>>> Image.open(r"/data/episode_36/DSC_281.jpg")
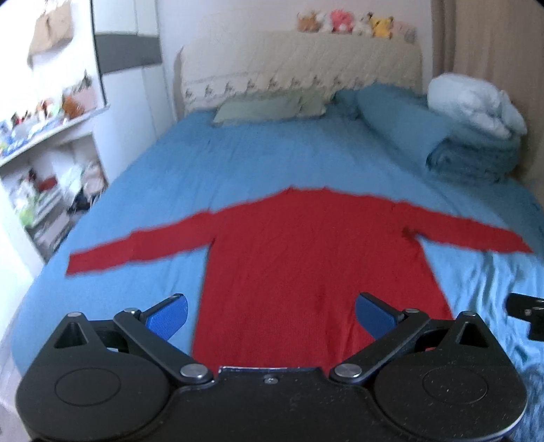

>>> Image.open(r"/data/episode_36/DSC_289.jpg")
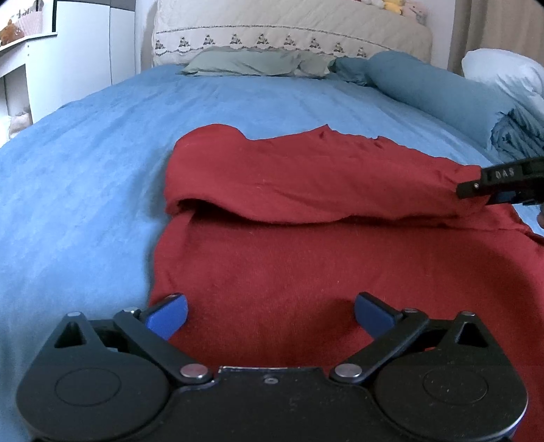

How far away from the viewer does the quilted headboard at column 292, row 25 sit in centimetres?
124.7cm.
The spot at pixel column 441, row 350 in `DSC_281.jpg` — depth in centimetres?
5.9cm.
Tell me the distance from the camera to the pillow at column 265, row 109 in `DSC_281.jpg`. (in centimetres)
144.8cm.
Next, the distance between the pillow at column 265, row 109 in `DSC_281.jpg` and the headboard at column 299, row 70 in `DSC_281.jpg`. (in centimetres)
52.4cm.
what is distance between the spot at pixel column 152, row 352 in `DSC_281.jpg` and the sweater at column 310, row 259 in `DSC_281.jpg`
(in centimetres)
46.1cm.
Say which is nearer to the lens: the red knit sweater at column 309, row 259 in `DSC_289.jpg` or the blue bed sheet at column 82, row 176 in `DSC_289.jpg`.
The red knit sweater.
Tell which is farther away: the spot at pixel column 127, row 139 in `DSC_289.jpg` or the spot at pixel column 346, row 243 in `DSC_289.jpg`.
The spot at pixel column 127, row 139 in `DSC_289.jpg`.
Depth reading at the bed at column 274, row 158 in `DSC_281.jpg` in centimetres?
95.0cm.
